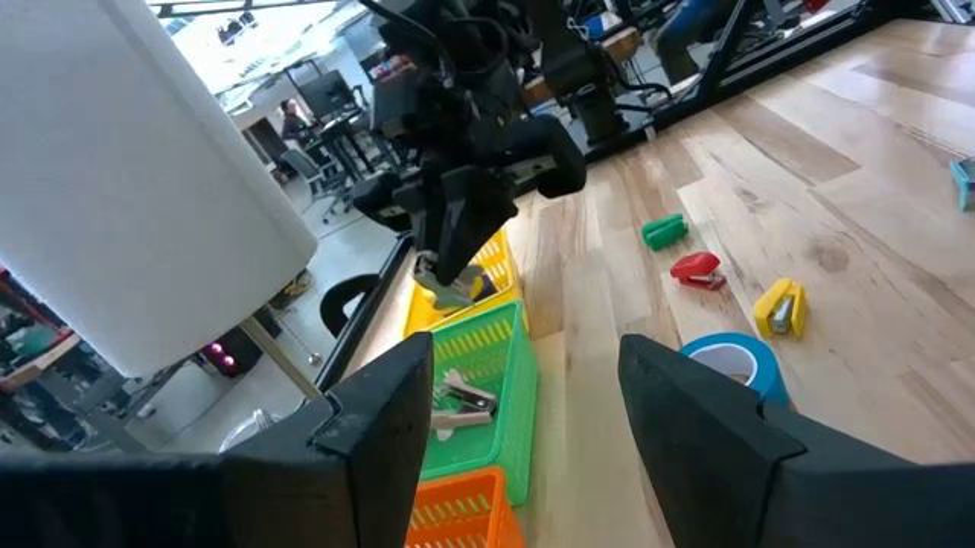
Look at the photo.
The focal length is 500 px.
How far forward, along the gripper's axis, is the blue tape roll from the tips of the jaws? 0.154 m.
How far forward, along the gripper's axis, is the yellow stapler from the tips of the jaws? 0.186 m.
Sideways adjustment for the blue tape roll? Right by 0.130 m.
